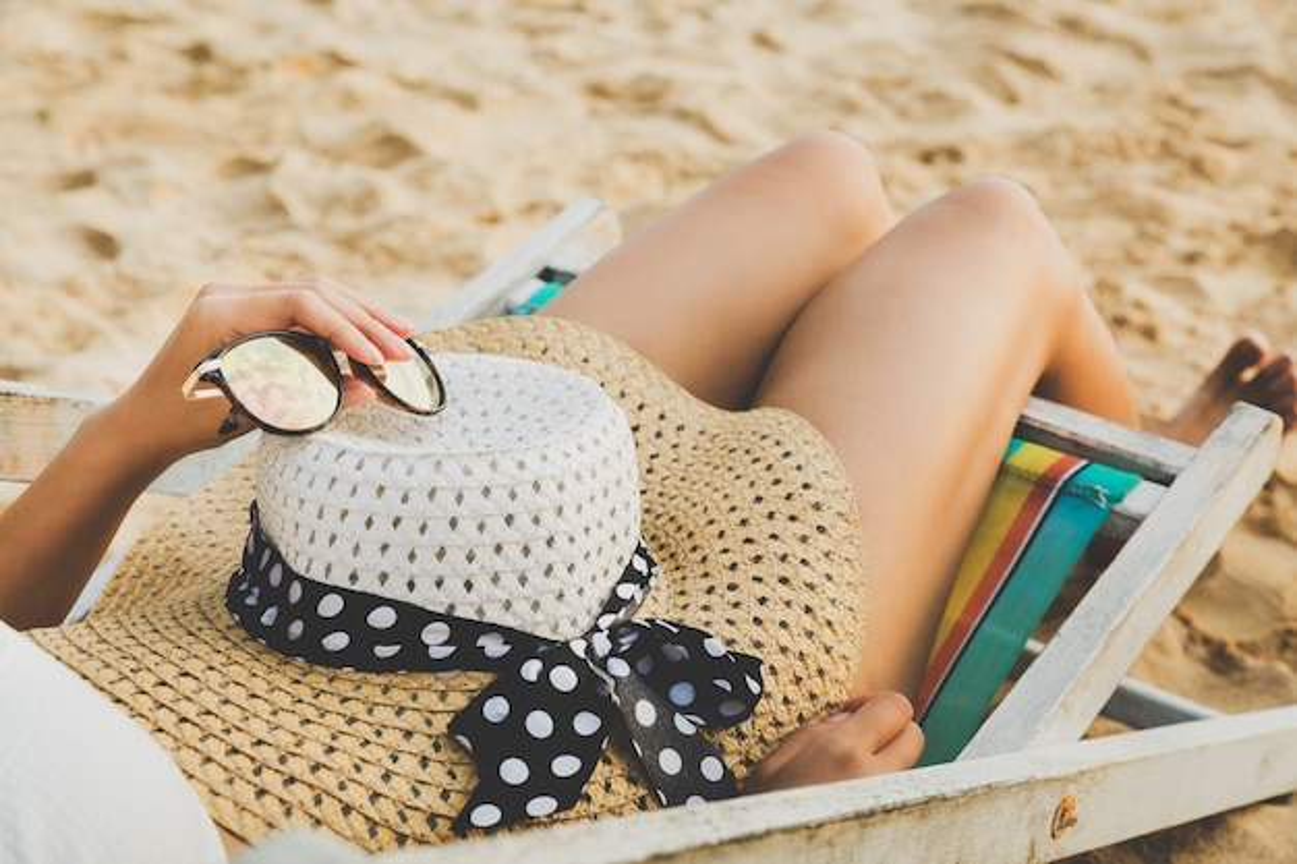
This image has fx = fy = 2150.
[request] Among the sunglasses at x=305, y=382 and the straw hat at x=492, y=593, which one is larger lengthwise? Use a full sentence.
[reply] Comparing the sunglasses at x=305, y=382 with the straw hat at x=492, y=593 by longest dimension, the larger is the straw hat.
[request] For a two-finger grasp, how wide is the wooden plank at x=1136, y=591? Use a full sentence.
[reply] To grasp the wooden plank at x=1136, y=591, the gripper must open about 45 millimeters.
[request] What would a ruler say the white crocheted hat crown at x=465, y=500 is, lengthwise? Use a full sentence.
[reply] End to end, the white crocheted hat crown at x=465, y=500 spans about 195 millimeters.
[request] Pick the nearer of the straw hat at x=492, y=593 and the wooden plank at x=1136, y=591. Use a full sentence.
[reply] Of the straw hat at x=492, y=593 and the wooden plank at x=1136, y=591, the camera is closer to the straw hat.
